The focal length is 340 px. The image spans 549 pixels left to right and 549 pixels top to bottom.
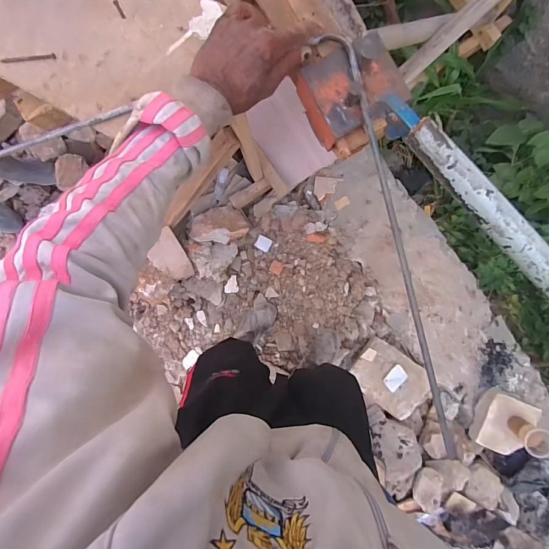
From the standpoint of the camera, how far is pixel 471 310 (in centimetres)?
140.5

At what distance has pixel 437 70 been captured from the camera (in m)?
1.265

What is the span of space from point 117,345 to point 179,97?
251mm

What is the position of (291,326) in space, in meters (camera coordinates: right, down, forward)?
(0.065, 0.207, 1.401)

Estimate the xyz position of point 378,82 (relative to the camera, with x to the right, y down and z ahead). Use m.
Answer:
(0.117, -0.218, 0.385)

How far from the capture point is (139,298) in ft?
4.638

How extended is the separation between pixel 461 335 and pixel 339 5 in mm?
1328

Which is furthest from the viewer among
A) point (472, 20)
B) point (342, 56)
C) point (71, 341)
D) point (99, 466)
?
point (472, 20)

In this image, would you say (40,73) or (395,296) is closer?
(40,73)

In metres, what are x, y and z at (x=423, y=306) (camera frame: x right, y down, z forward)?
(0.579, 0.122, 1.371)

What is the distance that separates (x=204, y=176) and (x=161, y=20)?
0.697 m

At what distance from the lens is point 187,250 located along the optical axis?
51.78 inches

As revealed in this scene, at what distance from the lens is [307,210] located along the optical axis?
4.482 ft

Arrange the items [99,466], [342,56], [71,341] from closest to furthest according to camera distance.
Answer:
[99,466] < [71,341] < [342,56]

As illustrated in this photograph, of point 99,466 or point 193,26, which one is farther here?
point 193,26

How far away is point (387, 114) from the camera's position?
320mm

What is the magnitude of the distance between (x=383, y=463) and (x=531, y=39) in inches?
65.51

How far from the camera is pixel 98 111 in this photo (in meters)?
0.407

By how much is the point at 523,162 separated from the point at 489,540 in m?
1.378

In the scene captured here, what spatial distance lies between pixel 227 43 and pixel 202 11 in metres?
0.097

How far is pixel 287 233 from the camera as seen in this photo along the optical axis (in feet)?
4.480

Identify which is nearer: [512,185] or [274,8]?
[274,8]

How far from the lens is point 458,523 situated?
1.308 meters
